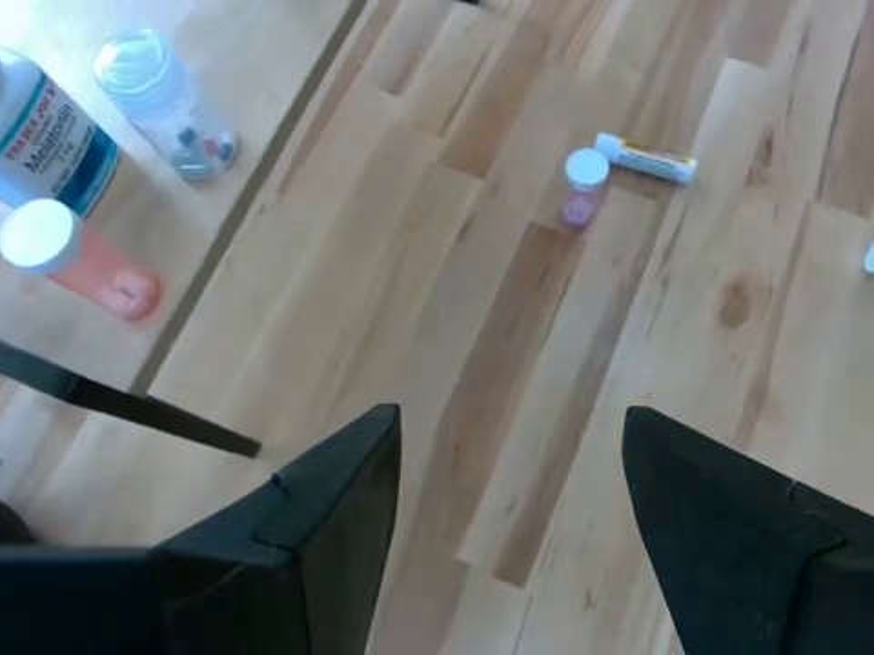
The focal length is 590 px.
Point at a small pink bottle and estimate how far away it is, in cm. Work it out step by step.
Pixel: (51, 244)
Edge pixels: (5, 218), (159, 294)
Apparent size = √((159 − 5)² + (294 − 218)²) = 172 px
True size ≈ 6.3 cm
Distance = focal length × true size / apparent size = 590 × 6.3 / 172 = 21.6 cm
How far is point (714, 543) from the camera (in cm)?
7.5
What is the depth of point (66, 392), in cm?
21.5
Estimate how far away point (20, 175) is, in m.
0.235
